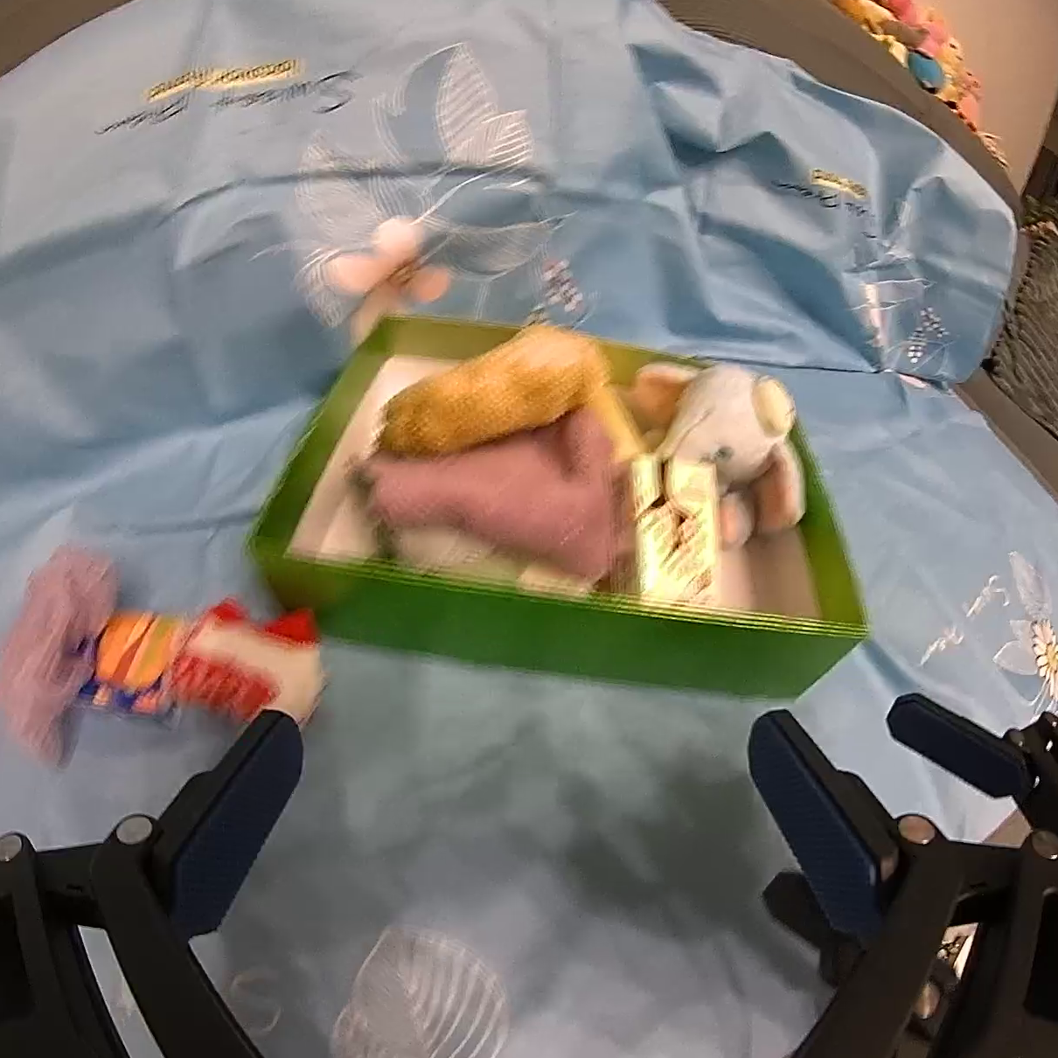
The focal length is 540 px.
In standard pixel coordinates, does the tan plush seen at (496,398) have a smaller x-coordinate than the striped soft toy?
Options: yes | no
no
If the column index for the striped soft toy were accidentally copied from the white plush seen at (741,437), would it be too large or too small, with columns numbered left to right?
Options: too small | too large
too large
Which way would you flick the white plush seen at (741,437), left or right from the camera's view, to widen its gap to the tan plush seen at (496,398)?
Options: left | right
right
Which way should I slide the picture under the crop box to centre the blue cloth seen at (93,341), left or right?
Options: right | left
right
